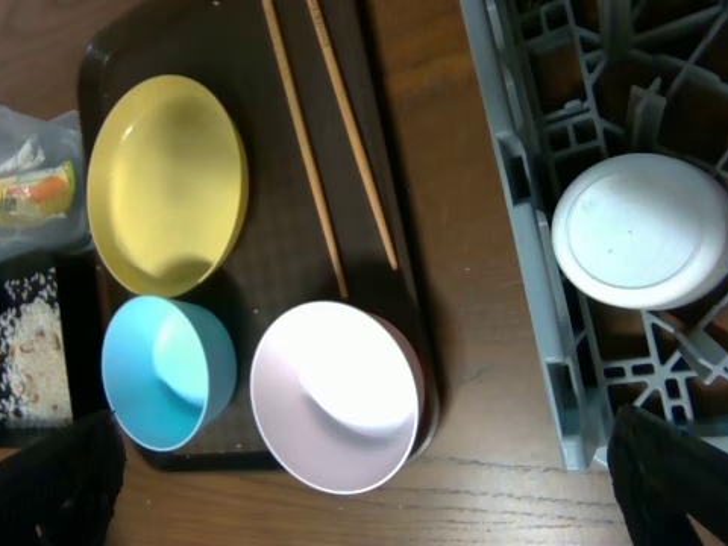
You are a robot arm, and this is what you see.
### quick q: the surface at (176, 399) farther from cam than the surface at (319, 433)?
Yes.

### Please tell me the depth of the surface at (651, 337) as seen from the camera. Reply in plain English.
Roughly 10.0 inches from the viewpoint.

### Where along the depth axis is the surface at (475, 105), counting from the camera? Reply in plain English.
Maybe 12.1 inches.

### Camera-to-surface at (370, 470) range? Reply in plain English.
12.1 inches, roughly.

